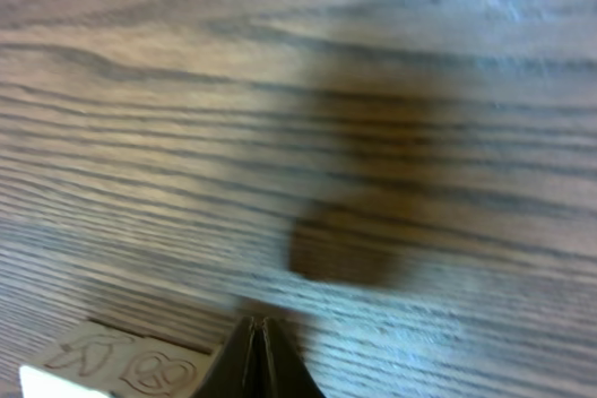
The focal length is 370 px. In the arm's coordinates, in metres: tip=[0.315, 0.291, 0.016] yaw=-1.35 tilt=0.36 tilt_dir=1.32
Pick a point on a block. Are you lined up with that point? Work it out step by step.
Block: pixel (113, 368)
Spot straight below the gripper: (279, 295)
Error right in the picture ≈ -0.052 m
Error up in the picture ≈ -0.027 m
Picture right, in the arm's axes = (cos(yaw), sin(yaw)) = (cos(-1.35), sin(-1.35)) = (0.219, -0.976)
Picture up, in the arm's axes = (-sin(yaw), cos(yaw)) = (0.976, 0.219)
Move = error right × picture right + error up × picture up = -0.052 × (0.219, -0.976) + (-0.027) × (0.976, 0.219) = (-0.038, 0.045) m
Goal = tip + move = (0.315, 0.291) + (-0.038, 0.045) = (0.277, 0.336) m
Distance to move = √((-0.038)² + 0.045²) = 0.059 m
Lined up (within 0.02 m)? 0.059 ≥ 0.02, so no
